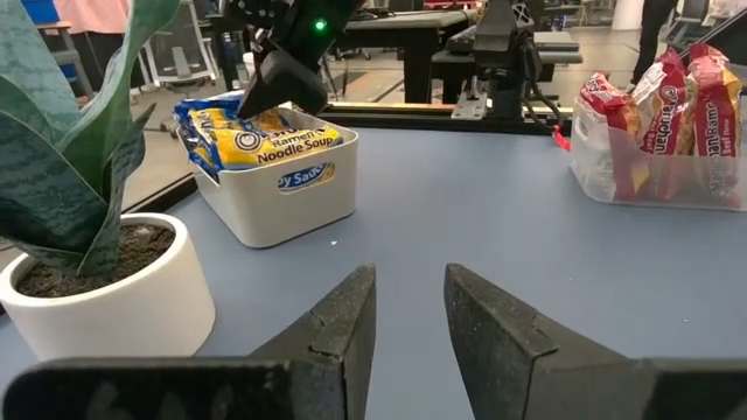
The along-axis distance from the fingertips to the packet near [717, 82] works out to 25.2 cm.
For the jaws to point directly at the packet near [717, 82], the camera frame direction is up.
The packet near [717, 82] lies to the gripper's right.
